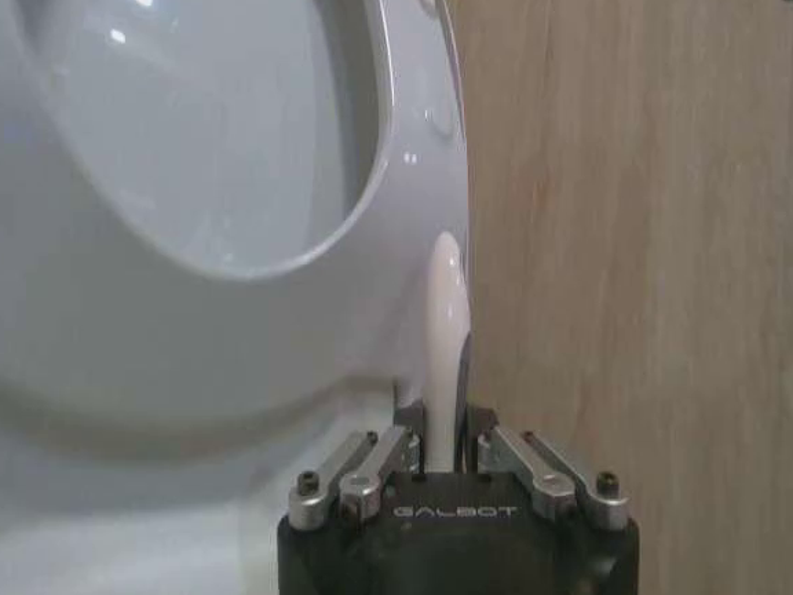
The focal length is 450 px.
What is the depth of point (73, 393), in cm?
20.0
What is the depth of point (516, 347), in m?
0.687
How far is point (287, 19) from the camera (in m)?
0.361
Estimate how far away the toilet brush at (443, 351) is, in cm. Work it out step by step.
Physical size ≈ 2.0 cm
Edges: (425, 351), (469, 352)
Size in the image = √((469 − 425)² + (352 − 351)²) = 44 px
Depth = focal length × physical size ÷ size in the image = 450 × 2.0 ÷ 44 = 20.5 cm
